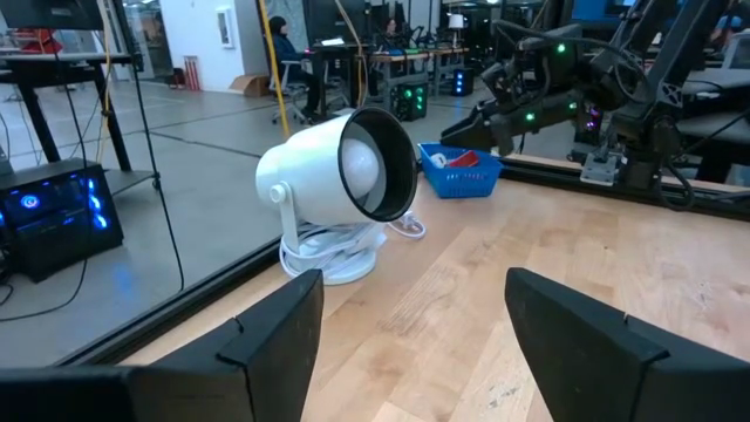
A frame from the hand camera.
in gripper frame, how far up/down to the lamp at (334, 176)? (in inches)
down: 0.9 inches
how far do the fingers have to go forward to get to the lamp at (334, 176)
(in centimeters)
approx. 21.6 centimeters
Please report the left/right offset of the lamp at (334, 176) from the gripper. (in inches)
left: 1.9 inches
